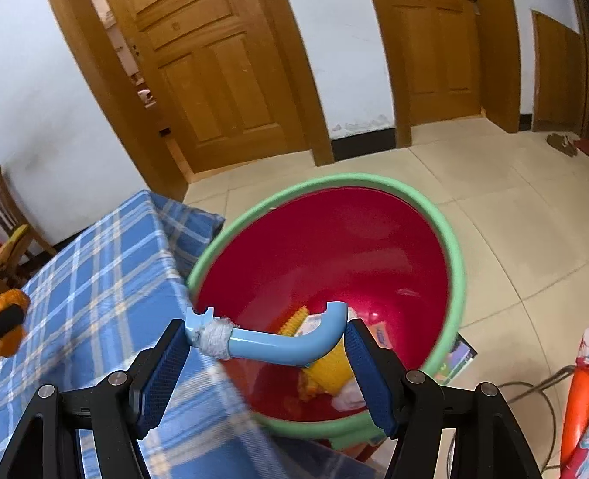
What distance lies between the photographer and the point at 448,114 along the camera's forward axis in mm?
1424

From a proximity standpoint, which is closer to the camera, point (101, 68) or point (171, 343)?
point (171, 343)

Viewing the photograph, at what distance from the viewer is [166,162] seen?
137.7 centimetres

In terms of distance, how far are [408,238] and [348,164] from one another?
1132mm

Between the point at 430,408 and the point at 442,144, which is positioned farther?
the point at 442,144

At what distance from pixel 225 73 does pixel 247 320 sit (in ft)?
4.435

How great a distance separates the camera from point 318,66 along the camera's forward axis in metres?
1.004

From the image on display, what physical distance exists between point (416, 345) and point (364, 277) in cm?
12.3

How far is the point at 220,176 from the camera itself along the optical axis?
1565 millimetres

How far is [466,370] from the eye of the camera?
540mm

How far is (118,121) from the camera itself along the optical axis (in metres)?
1.015

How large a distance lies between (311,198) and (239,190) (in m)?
1.162

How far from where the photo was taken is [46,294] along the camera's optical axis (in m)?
0.269

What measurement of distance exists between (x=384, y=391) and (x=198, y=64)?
1.566 metres

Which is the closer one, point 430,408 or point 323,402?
point 430,408

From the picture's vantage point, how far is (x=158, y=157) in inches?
51.21

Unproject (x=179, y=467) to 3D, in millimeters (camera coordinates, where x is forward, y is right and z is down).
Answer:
(106, -65, 135)

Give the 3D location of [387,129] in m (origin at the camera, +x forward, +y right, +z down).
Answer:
(1.234, 0.478, -0.560)

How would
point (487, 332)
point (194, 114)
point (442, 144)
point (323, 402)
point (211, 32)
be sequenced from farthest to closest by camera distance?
point (194, 114) > point (442, 144) > point (211, 32) > point (487, 332) > point (323, 402)

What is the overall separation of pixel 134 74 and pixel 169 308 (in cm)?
171.8

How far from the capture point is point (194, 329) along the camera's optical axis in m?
0.103

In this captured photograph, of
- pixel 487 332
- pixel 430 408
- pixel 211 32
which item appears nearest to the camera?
pixel 430 408

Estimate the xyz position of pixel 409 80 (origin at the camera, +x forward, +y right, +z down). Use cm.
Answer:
(126.2, 68.3, -92.0)
